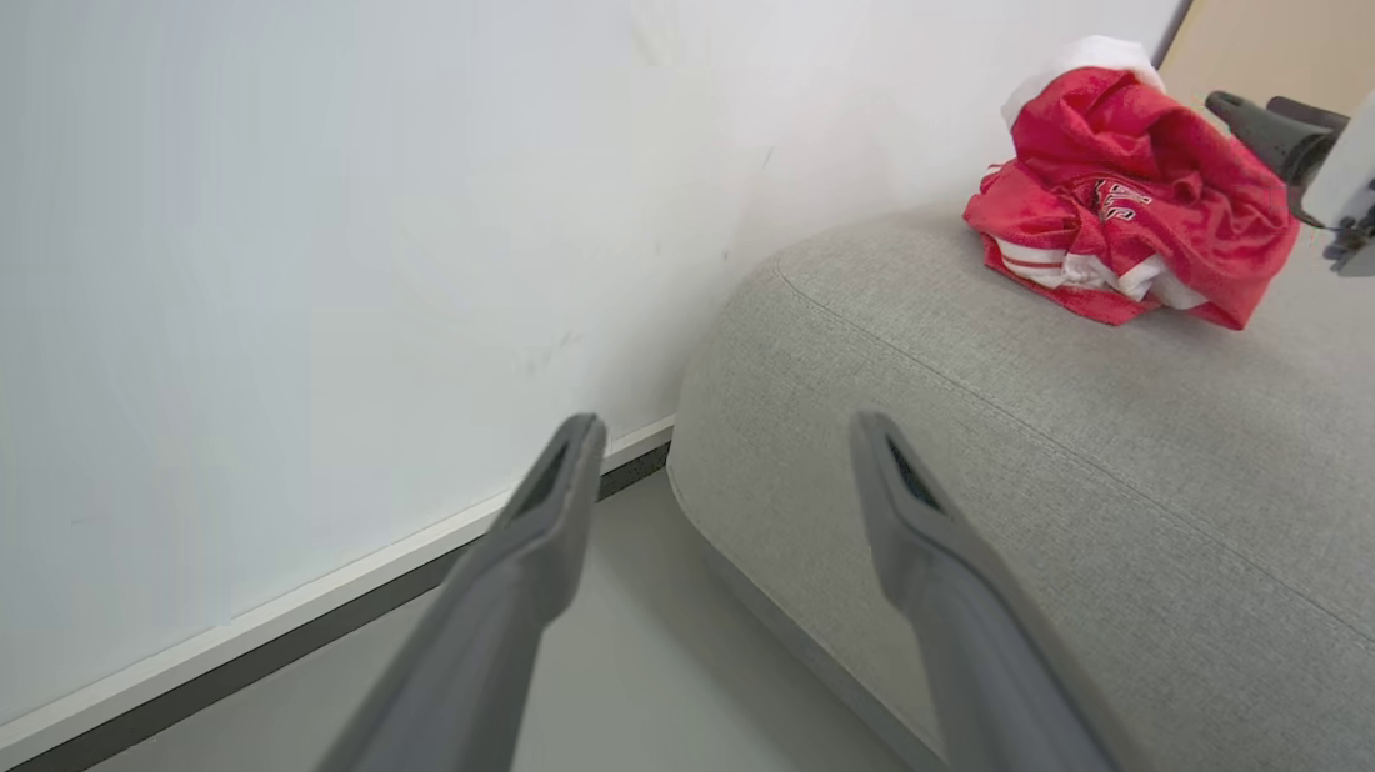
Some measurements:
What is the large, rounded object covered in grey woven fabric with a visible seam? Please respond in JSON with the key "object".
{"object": "upholstered seat"}

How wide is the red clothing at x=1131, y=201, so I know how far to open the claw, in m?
It's about 0.189 m across.

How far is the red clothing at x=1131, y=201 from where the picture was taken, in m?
Approximately 0.364 m.

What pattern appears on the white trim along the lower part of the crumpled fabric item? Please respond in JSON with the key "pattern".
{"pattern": "red stripes"}

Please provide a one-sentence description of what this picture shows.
A crumpled red and white garment rests on a grey upholstered seat beside a pale wall, with a gripper's two grey fingers in the foreground and part of another gripper at the right beside the garment.

